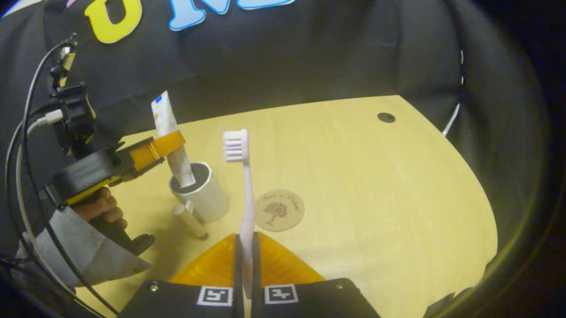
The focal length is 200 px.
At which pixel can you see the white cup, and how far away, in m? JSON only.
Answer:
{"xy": [201, 195], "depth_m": 0.284}

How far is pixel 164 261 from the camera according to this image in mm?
259

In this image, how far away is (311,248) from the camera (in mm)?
281

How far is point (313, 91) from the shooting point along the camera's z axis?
0.597 metres

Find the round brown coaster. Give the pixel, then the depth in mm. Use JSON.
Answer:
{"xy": [279, 209], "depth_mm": 346}

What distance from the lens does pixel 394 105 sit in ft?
1.883

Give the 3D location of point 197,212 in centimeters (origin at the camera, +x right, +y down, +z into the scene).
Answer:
(-14.2, 10.5, 30.2)

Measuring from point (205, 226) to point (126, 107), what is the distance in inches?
24.58

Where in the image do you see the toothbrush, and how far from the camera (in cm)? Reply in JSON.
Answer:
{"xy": [249, 215], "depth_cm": 14.8}

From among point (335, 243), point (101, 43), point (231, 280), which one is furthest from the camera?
point (101, 43)

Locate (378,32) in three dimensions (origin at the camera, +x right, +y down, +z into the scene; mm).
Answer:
(319, -420, 430)

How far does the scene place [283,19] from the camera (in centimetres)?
40.8

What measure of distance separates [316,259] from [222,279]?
0.229m

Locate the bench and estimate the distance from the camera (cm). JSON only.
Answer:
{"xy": [393, 190], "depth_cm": 34.3}

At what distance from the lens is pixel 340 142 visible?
0.474 meters

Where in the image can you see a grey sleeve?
(75, 246)

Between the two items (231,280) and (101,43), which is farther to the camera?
(101,43)

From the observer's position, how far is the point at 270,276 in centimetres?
8.8

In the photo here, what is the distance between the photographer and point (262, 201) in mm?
361

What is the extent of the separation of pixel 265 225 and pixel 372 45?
0.623m

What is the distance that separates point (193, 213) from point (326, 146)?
33.8 cm

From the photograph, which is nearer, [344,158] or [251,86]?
[344,158]
